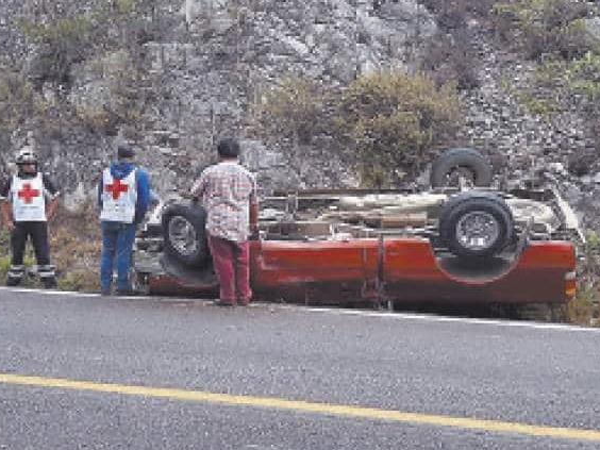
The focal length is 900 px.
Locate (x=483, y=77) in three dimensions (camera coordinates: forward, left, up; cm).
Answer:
(1360, -277, 223)

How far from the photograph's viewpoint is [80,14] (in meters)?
14.3

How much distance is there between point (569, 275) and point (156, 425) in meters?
4.14

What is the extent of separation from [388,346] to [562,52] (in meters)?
8.99

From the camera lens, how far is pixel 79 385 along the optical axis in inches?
216

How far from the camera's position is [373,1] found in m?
14.5

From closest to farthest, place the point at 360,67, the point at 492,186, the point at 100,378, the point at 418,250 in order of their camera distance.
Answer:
the point at 100,378, the point at 418,250, the point at 492,186, the point at 360,67

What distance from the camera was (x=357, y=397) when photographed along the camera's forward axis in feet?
17.2

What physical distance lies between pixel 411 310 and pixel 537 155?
14.9 ft

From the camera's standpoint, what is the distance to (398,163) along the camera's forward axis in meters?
11.9

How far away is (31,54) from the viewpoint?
1388cm

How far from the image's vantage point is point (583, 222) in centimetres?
1088

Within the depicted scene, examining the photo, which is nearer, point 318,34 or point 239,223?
point 239,223

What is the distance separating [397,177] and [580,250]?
2.92 metres

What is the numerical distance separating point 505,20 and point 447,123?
3448mm

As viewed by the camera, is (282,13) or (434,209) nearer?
(434,209)

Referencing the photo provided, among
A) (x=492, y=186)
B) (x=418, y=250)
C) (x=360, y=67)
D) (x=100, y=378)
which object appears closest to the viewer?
(x=100, y=378)

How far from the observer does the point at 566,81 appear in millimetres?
13181

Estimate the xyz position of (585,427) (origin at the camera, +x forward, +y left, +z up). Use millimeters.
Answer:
(4802, -1520, -1076)

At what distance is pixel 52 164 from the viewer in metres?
12.5

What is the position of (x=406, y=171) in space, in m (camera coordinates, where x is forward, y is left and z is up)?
(11.93, -1.42, 0.70)

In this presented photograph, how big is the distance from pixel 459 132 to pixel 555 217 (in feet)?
13.7

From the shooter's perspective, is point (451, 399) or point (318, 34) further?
point (318, 34)
